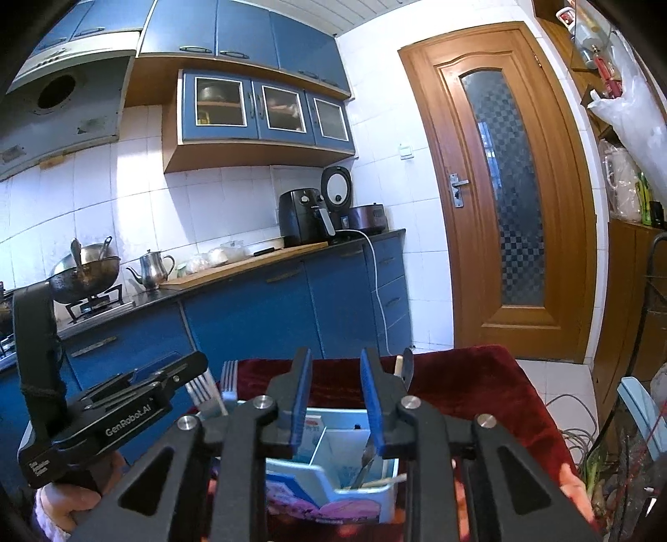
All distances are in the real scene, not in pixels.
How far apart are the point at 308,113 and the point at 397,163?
589 mm

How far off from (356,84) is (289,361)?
1.707 metres

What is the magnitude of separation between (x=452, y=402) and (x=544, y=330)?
118.0cm

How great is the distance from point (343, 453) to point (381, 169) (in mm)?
1526

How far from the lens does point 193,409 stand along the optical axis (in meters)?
0.379

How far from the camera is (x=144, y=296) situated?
66.2cm

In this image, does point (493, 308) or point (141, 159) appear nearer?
point (141, 159)

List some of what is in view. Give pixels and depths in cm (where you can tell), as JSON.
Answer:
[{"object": "box", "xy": [333, 471]}, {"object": "spoon", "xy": [367, 458], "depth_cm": 18.5}]

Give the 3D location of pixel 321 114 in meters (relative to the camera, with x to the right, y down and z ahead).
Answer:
(-0.074, -1.024, 1.240)

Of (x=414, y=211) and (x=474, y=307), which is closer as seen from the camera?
(x=474, y=307)

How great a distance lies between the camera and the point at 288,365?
0.516 metres

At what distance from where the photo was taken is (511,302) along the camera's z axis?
113.4 centimetres

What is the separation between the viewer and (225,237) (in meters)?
1.194

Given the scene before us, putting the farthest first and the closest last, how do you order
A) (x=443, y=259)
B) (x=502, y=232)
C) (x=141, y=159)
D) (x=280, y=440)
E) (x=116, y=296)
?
(x=443, y=259) → (x=502, y=232) → (x=141, y=159) → (x=116, y=296) → (x=280, y=440)

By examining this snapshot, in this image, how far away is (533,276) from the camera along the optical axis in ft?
3.333

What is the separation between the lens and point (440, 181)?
1198mm

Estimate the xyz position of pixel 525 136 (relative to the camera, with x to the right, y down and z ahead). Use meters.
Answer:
(0.936, -0.747, 0.811)

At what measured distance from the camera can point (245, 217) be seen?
127.2cm
